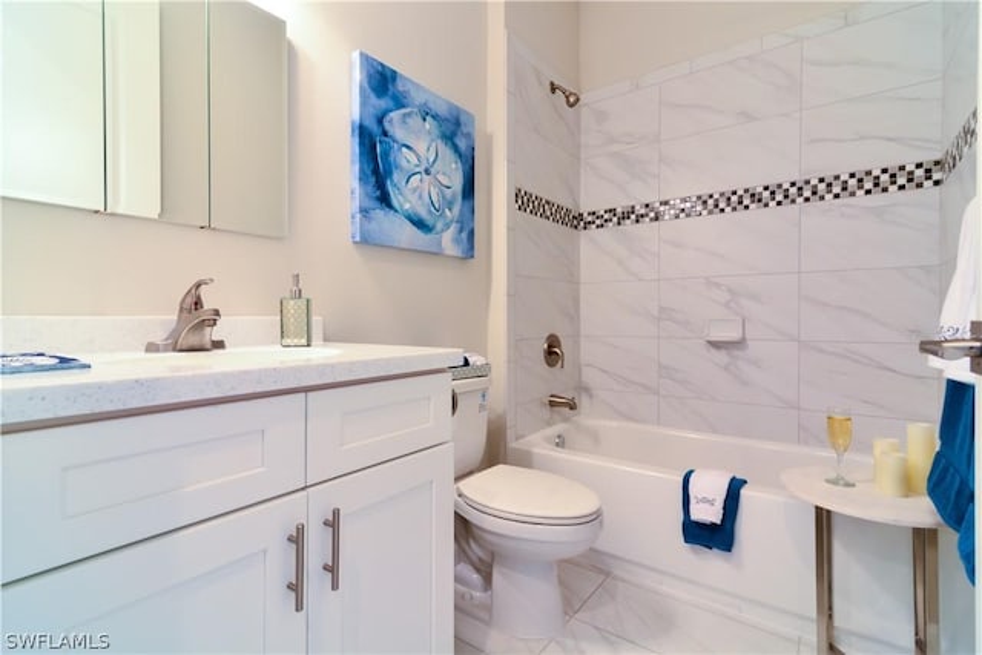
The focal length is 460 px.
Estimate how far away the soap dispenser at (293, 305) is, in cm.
120.8
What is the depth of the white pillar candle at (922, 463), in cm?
123.2
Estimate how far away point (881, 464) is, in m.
1.287
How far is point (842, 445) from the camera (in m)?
1.331
